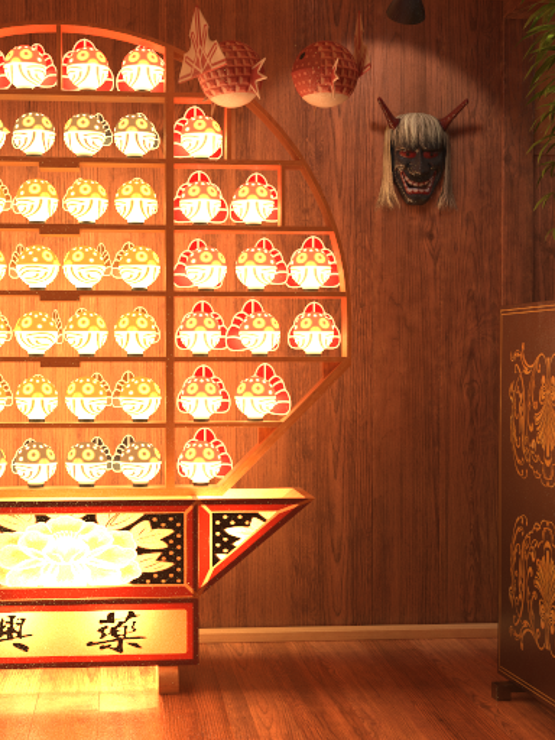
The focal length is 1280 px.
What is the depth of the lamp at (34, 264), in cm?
427.9
